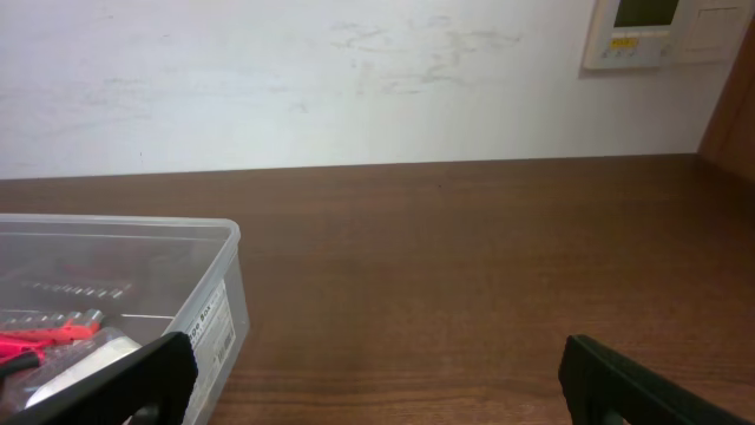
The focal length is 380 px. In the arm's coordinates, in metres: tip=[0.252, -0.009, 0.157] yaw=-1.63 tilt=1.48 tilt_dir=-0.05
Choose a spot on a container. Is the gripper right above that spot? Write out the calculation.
Container: pixel (145, 269)
Going straight down, the gripper lands: below the image
Offset right in the image ≈ -0.192 m
Offset up in the image ≈ 0.178 m
Image right, in the arm's axes = (cos(yaw), sin(yaw)) = (cos(-1.63), sin(-1.63)) = (-0.059, -0.998)
Image up, in the arm's axes = (-sin(yaw), cos(yaw)) = (0.998, -0.059)
Move = offset right × image right + offset up × image up = -0.192 × (-0.059, -0.998) + 0.178 × (0.998, -0.059) = (0.189, 0.181) m
Target = tip + move = (0.252, -0.009) + (0.189, 0.181) = (0.441, 0.172) m
Distance to move = √(0.189² + 0.181²) = 0.262 m
Lined up (within 0.02 m)? 0.262 ≥ 0.02, so no
